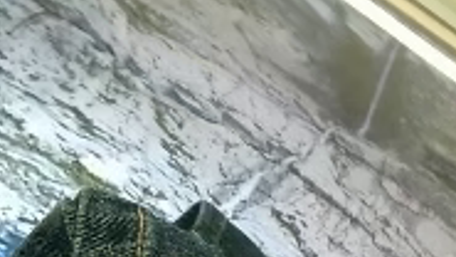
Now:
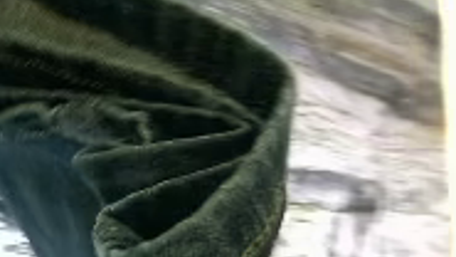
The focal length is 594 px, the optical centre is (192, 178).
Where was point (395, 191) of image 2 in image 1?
out of view
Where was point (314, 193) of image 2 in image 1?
out of view
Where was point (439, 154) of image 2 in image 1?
out of view
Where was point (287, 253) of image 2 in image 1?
out of view
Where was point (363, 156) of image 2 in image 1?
out of view
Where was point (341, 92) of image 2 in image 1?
out of view
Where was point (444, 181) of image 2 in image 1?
out of view
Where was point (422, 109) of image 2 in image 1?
out of view
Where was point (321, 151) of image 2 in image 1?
out of view
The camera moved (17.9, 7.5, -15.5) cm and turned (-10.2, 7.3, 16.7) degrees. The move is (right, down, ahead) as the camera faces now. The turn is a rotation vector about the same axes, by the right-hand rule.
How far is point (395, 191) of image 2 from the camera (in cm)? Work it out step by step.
Match in image 1: out of view, so can't triangulate
Depth ≈ 61.5 cm
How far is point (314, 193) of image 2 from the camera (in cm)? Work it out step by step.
Match in image 1: out of view, so can't triangulate
Depth ≈ 58.6 cm
